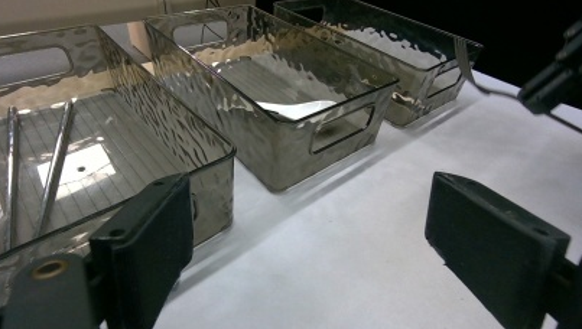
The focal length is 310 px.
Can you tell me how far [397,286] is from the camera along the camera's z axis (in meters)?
0.226

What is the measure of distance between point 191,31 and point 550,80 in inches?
15.61

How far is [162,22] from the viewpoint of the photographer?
378mm

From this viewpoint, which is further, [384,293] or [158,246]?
[384,293]

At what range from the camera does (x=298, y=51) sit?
403 mm

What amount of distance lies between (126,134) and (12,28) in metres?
0.497

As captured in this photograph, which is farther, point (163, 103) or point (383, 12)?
point (383, 12)

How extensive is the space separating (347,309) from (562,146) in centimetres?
37.6

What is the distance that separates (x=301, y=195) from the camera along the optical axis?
28.3cm

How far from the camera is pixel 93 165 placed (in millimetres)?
280

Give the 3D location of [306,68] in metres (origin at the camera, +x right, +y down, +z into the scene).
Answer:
(0.020, -0.123, 0.402)

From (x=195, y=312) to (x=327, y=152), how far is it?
0.171 metres

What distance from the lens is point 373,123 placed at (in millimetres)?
322

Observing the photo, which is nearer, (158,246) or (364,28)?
(158,246)

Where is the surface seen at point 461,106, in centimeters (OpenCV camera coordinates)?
(24.1, -8.3, 44.6)

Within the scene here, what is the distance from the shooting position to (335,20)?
0.569 meters

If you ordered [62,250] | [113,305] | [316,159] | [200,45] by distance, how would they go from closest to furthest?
1. [113,305]
2. [62,250]
3. [316,159]
4. [200,45]

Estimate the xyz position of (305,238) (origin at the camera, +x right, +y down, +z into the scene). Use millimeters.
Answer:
(11, 59, 249)

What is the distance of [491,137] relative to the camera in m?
0.393

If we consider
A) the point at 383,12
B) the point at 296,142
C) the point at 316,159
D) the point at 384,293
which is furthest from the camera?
the point at 383,12

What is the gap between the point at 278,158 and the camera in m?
0.253

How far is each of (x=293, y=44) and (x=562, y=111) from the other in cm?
40.9

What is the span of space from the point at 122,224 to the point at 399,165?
0.305 metres
